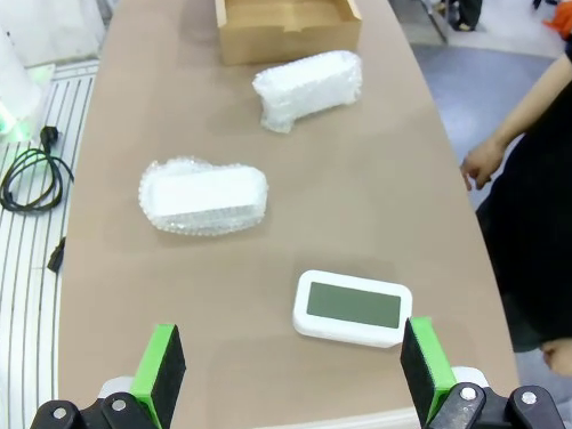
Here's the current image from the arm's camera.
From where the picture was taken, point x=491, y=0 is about 248.3 centimetres away.
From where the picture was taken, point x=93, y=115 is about 63.8 centimetres away.
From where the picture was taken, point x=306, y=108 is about 61.9 centimetres away.
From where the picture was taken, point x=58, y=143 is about 77.2 centimetres away.
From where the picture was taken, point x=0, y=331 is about 58.9 centimetres away.
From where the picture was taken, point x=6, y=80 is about 70.2 centimetres away.
